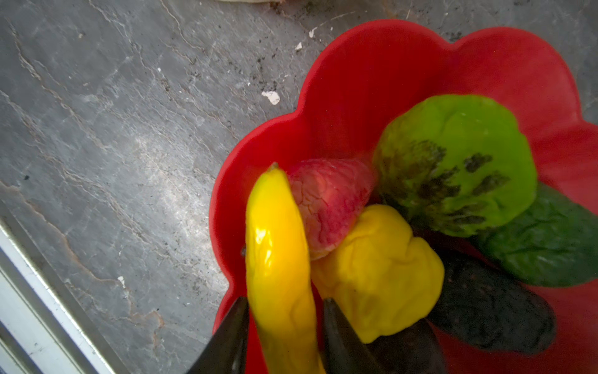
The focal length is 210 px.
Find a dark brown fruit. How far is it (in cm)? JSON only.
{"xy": [491, 311], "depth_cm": 10.7}
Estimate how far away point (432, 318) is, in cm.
11.2
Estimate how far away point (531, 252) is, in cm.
11.2
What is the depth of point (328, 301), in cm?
8.6
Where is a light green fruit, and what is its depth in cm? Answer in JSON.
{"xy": [453, 162], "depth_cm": 8.7}
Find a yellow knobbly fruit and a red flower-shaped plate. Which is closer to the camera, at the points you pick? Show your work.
Yellow knobbly fruit: pixel (378, 275), depth ≈ 9.5 cm
Red flower-shaped plate: pixel (372, 81), depth ≈ 12.6 cm
Depths: 9.5 < 12.6
Answer: yellow knobbly fruit
